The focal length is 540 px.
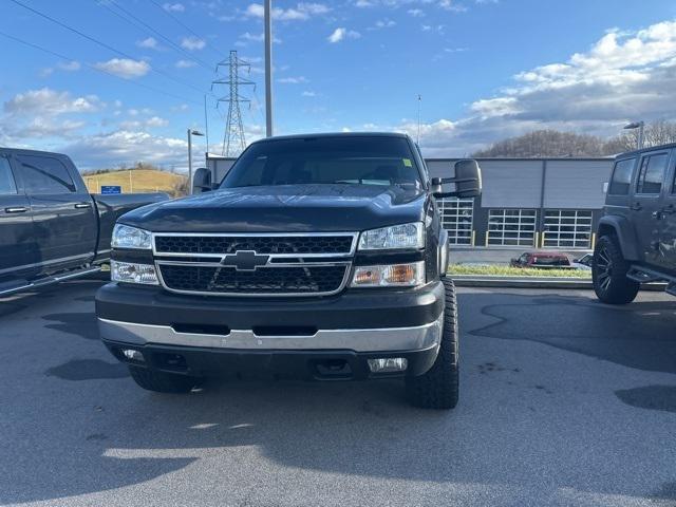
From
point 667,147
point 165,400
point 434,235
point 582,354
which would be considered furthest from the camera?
point 667,147

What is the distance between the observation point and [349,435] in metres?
3.32

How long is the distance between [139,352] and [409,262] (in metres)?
1.65

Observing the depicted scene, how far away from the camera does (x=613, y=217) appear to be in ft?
22.9

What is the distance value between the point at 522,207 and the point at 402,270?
4220 centimetres

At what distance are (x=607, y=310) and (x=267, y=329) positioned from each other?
548 cm

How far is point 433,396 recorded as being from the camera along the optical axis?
139 inches

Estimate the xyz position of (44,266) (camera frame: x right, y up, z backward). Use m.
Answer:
(-3.73, -0.17, -6.84)

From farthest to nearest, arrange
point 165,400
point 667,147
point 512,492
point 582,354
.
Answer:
point 667,147
point 582,354
point 165,400
point 512,492

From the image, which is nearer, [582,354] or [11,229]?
[582,354]

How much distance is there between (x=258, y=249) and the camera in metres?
2.96

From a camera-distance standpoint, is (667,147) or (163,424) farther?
(667,147)

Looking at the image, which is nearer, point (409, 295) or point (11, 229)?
point (409, 295)

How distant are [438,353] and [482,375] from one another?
125cm

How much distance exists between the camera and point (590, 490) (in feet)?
8.87

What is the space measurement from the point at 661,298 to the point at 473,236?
3571 centimetres

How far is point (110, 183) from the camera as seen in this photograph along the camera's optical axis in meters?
44.7

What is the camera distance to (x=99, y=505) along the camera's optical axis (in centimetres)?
262

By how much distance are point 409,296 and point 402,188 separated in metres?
1.37

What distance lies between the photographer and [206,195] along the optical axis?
381cm

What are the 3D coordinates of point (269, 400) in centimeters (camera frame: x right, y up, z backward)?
(-49, -105, -385)

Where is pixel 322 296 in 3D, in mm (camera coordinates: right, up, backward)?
(-84, -234, -2938)

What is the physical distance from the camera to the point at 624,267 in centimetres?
669
